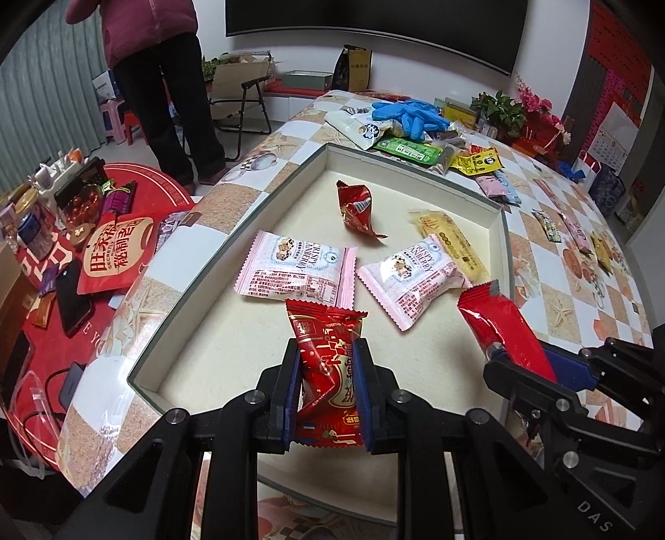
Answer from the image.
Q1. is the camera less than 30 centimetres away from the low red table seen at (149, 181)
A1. no

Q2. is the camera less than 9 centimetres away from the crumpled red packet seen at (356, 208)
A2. no

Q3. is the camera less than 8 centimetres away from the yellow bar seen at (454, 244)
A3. no

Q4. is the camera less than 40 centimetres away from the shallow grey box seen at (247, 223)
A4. yes

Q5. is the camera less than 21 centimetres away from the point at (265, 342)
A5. yes

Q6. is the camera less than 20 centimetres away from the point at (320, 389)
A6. yes

